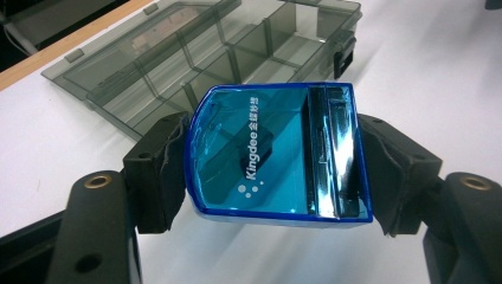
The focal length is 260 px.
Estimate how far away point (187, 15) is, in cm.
33.7
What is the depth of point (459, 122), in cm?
17.8
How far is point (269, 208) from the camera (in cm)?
8.2
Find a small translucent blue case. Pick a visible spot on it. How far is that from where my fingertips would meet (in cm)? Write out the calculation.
Where the fingertips would meet: pixel (262, 130), depth ≈ 10.8 cm
Small translucent blue case: pixel (276, 168), depth ≈ 8.7 cm
Forward = object depth - fingertip depth = 8.7 - 10.8 = -2.1 cm
Right of the fingertips ≈ 0.4 cm
Down from the fingertips ≈ 1.4 cm
Straight-line distance = √(forward² + right² + down²) = √((-2.1)² + 0.4² + 1.4²) = 2.6 cm
